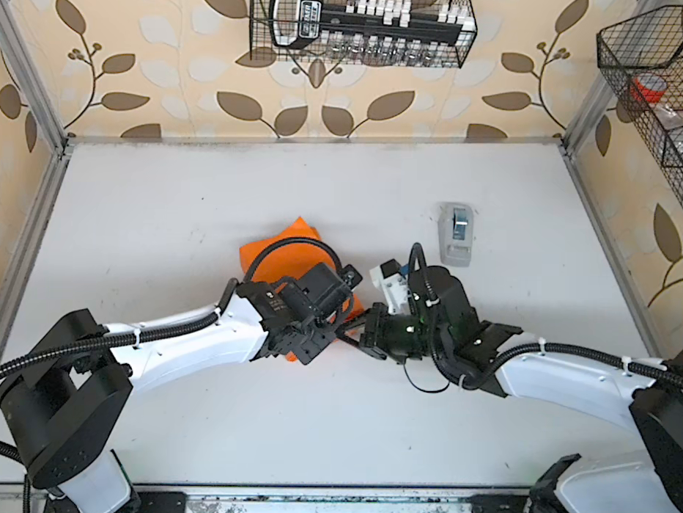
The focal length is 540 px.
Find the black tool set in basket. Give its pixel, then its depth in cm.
(297, 17), 86.1 cm
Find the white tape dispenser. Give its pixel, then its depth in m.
(456, 219), 1.023 m
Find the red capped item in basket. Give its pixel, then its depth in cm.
(646, 86), 88.8 cm
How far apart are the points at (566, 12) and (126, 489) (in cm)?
106.1
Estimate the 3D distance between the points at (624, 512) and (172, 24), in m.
0.987
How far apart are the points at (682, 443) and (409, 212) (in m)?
0.681
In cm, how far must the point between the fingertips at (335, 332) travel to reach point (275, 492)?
24.4
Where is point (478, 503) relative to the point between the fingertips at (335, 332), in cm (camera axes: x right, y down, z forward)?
19.5, 21.9, -8.6
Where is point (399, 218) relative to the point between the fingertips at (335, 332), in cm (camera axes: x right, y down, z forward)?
15.3, -17.1, 23.4
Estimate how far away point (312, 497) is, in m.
0.784
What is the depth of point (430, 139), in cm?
125.8
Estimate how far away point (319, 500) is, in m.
0.783
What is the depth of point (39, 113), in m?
1.186
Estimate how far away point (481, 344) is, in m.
0.662
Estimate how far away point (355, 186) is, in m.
1.184
